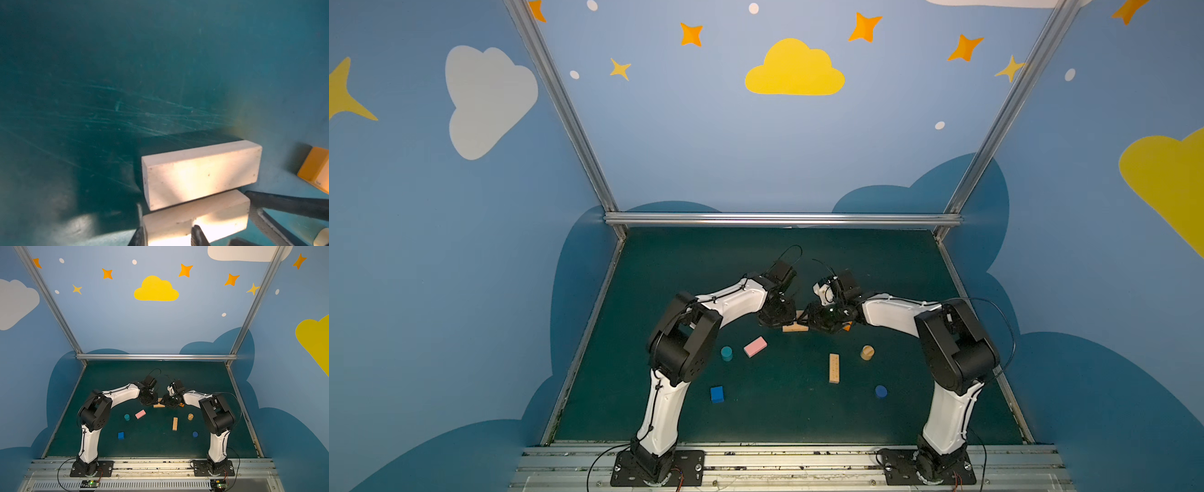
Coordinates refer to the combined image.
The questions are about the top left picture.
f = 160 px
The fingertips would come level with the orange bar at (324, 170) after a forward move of 1.8 inches.
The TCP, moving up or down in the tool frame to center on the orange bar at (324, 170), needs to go 0.2 inches up.
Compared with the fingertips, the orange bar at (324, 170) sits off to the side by 5.3 inches to the right.
